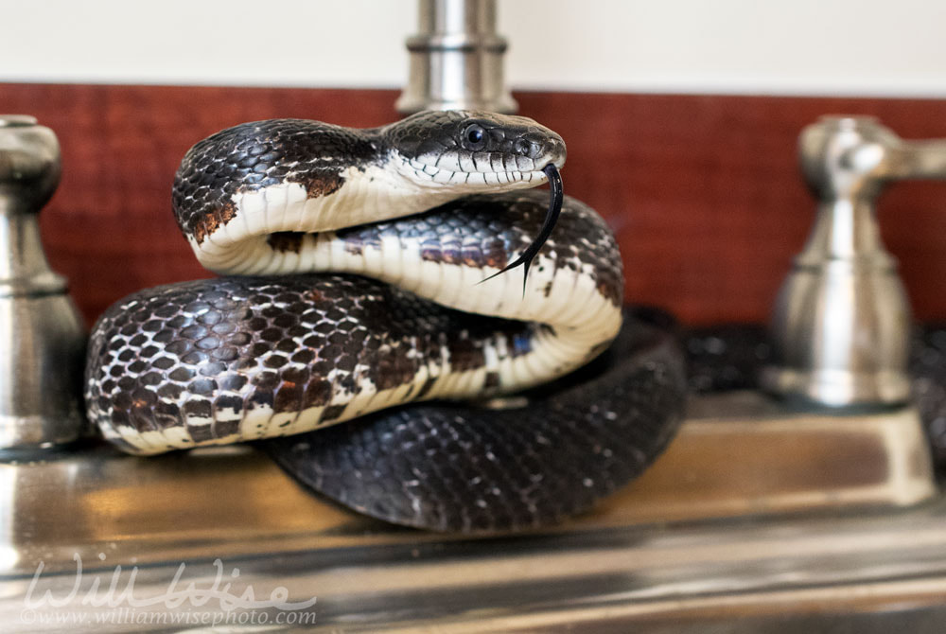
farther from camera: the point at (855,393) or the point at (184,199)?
the point at (855,393)
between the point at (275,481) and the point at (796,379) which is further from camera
the point at (796,379)
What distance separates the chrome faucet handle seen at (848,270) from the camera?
27.4cm
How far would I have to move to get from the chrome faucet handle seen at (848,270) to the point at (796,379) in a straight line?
3.0cm
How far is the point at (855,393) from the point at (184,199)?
16.5cm
